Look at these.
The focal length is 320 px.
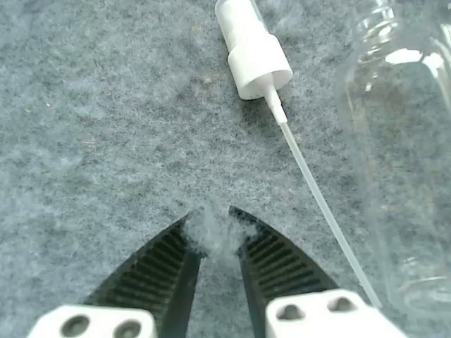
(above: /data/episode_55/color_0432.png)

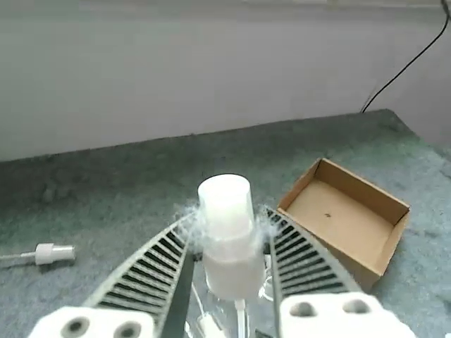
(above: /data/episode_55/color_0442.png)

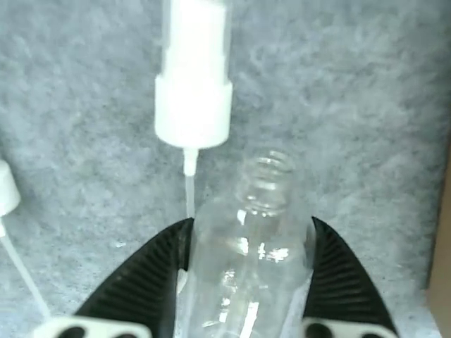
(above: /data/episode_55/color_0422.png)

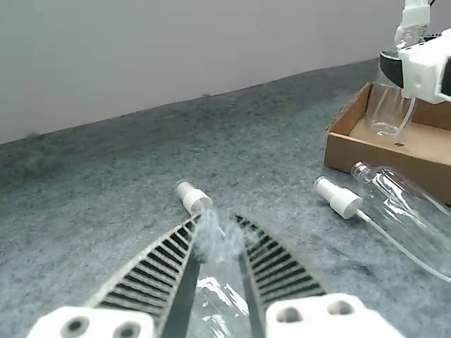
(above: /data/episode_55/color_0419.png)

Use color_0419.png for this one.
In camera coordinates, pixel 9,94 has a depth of 38.9cm.
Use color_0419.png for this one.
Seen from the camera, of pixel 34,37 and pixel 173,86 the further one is pixel 173,86.
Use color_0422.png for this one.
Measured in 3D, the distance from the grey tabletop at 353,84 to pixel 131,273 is 8.7cm.
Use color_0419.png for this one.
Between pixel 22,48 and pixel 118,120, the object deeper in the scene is pixel 118,120.
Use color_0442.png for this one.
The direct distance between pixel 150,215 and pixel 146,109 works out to 17.9cm.
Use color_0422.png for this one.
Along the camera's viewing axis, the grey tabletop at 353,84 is 9.9cm out.
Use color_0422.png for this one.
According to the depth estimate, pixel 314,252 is 10.8cm from the camera.
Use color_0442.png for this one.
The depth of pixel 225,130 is 61.7cm.
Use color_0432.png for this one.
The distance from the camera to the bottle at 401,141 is 13.7cm.
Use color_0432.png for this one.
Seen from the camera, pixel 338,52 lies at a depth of 14.2cm.
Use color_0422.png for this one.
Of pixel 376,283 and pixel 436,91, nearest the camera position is pixel 436,91.
